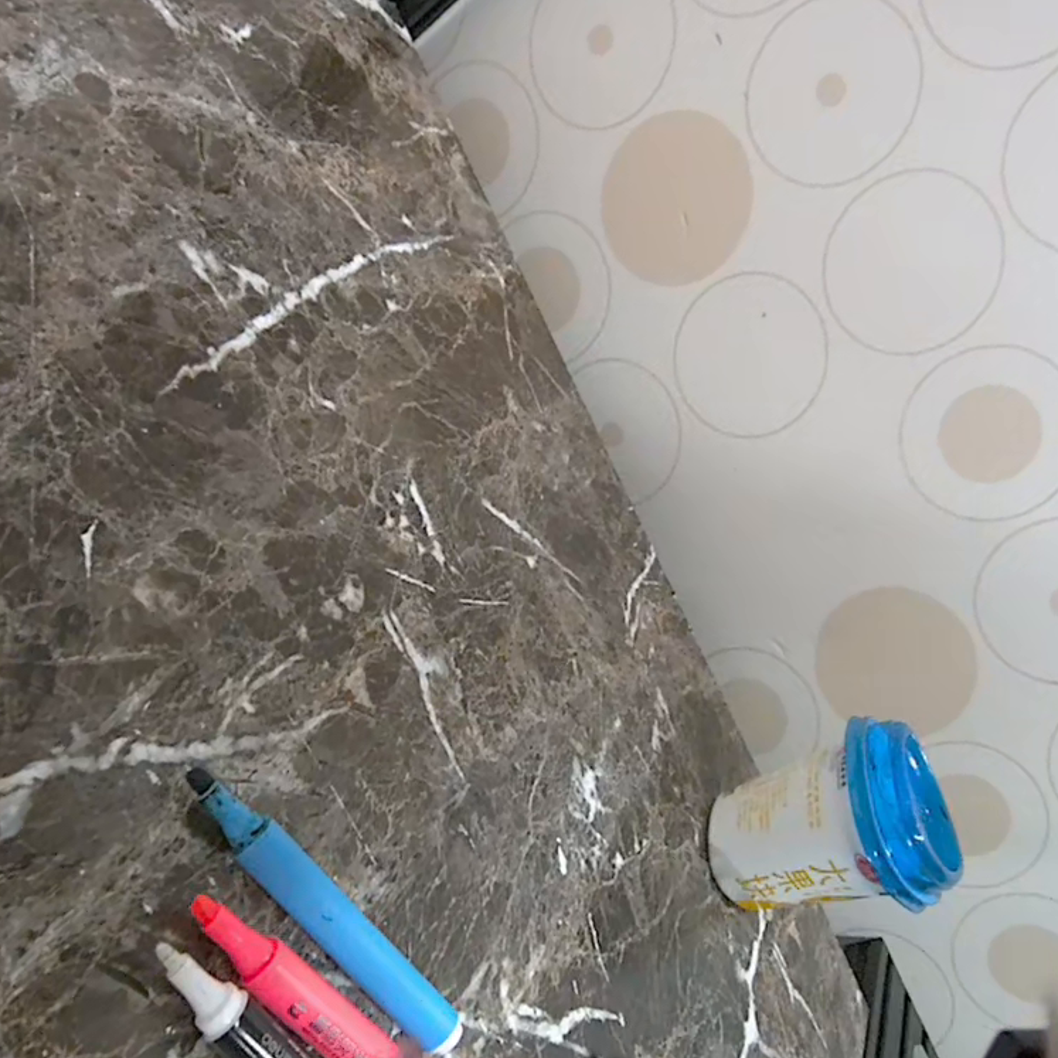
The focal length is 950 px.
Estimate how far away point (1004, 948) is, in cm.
67.9
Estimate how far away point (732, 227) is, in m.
0.638
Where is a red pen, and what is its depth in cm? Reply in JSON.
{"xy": [279, 976], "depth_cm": 26.5}
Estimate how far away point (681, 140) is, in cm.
63.7
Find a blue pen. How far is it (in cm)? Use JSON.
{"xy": [271, 859], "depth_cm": 28.0}
